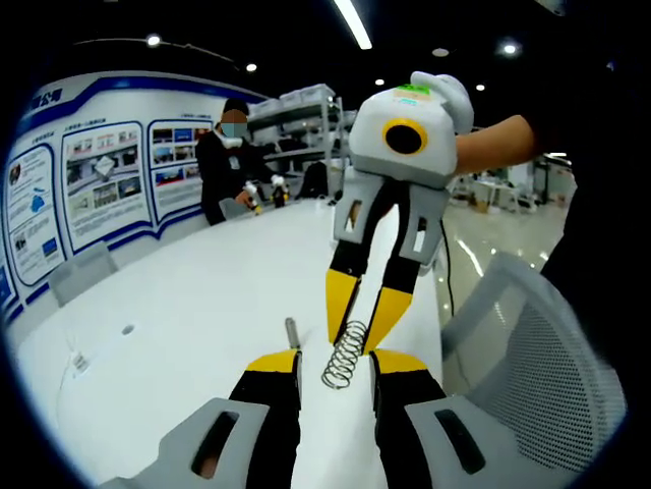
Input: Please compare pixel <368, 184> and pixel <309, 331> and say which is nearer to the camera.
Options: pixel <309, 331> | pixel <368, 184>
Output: pixel <368, 184>
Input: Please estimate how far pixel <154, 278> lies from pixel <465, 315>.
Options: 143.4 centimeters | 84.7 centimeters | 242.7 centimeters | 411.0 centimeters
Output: 84.7 centimeters
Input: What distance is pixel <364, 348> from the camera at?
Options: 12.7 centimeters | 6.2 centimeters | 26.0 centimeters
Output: 12.7 centimeters
